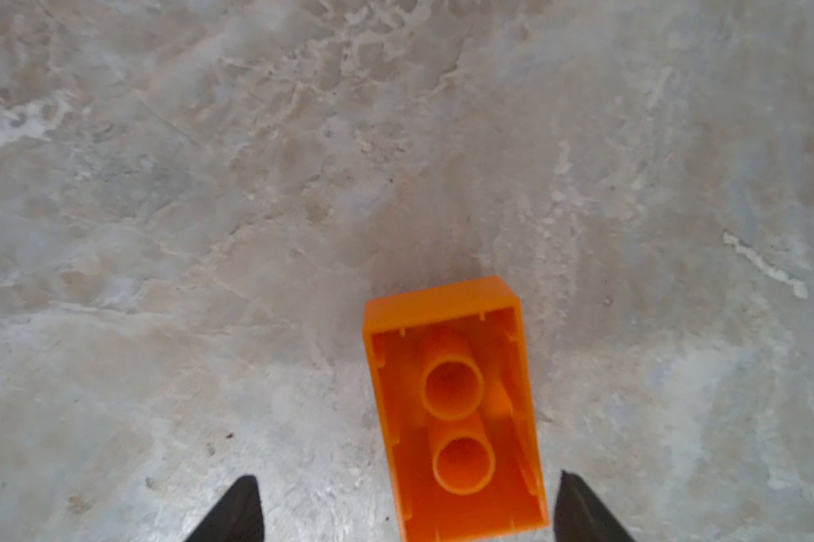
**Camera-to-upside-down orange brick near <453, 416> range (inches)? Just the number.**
4.0

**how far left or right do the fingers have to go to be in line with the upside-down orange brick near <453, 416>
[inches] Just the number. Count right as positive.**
0.4

